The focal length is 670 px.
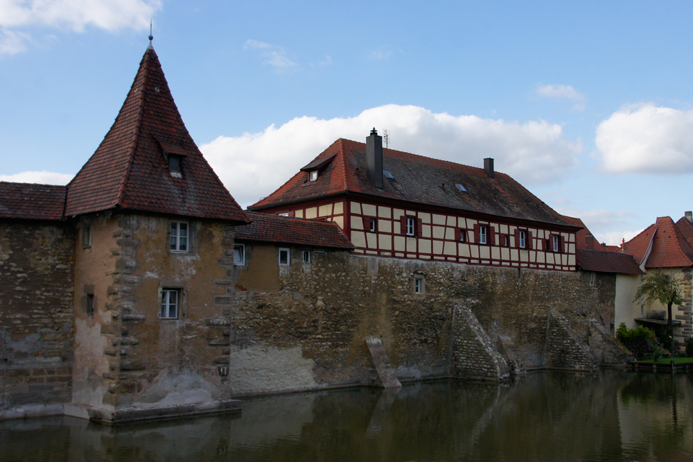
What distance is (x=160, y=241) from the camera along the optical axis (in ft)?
53.0

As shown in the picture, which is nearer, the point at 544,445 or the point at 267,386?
the point at 544,445

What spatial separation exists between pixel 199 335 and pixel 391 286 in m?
9.16

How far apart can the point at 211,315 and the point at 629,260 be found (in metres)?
27.0

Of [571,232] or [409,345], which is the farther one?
[571,232]

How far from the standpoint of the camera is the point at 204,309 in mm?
16797

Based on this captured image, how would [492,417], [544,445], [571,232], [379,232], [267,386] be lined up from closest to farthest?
[544,445]
[492,417]
[267,386]
[379,232]
[571,232]

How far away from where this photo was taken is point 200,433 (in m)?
14.3

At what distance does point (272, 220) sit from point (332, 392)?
581 centimetres

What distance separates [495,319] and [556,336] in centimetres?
393

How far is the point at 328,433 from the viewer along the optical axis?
1473 cm

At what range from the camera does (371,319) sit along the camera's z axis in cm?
2330

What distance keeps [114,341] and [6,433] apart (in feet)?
9.22

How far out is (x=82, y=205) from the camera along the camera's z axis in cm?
1638

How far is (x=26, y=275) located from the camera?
1606 centimetres

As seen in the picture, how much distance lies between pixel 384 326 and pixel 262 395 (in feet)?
18.4

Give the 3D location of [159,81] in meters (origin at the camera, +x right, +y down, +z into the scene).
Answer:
(-5.00, -4.00, 17.94)

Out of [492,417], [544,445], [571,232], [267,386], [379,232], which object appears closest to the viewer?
[544,445]

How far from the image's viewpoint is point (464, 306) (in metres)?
26.4

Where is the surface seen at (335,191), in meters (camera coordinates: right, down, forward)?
(-0.40, -1.38, 23.69)

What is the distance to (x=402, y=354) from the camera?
2434 centimetres

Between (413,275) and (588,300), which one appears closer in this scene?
(413,275)

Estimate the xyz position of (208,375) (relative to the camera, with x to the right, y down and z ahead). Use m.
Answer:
(-3.43, 3.59, 16.64)
